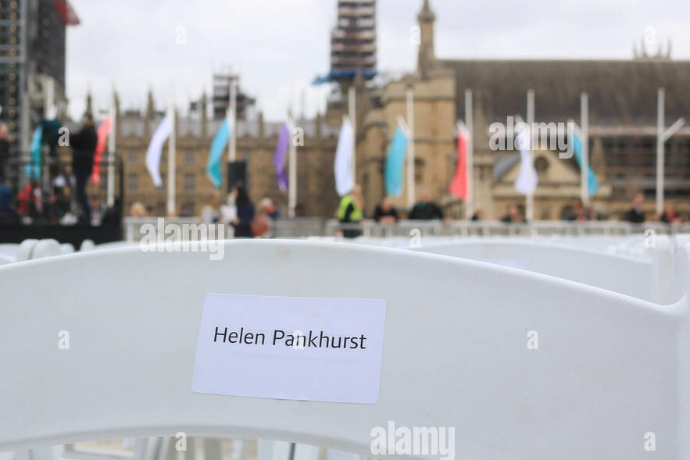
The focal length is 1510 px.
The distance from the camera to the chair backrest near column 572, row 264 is 155 centimetres.
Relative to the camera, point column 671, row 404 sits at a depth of 122 centimetres.
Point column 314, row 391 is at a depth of 124 centimetres.
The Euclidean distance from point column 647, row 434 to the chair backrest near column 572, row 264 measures 36 centimetres.
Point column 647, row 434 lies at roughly 122 centimetres from the camera.
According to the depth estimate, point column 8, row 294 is 126 centimetres from the camera.
